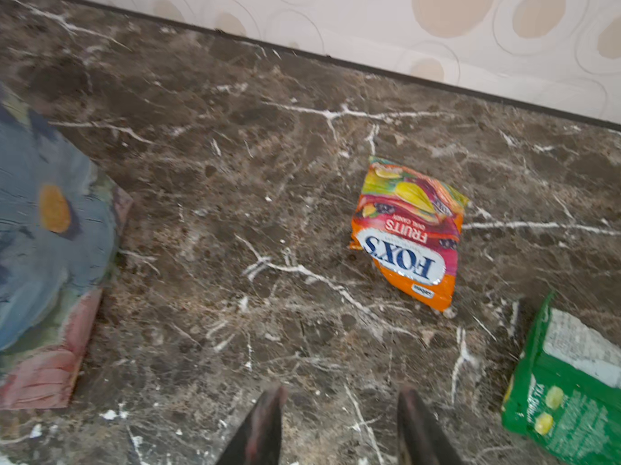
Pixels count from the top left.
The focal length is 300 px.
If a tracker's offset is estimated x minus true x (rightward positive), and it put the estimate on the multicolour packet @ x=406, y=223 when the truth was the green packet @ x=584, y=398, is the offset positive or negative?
Negative
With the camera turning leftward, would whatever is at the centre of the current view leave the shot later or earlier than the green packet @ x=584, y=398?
Later
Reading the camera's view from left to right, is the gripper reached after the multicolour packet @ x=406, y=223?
No
